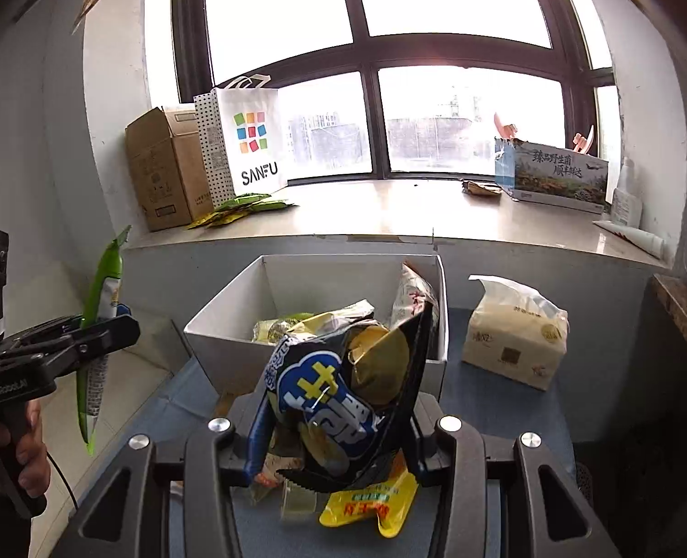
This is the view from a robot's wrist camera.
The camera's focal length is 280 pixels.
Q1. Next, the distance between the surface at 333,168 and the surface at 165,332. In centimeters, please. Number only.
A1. 82.1

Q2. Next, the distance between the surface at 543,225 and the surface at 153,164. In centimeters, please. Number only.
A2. 102.0

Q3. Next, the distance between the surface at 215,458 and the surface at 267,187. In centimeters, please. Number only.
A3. 96.4

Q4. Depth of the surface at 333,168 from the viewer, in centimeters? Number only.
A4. 100.1

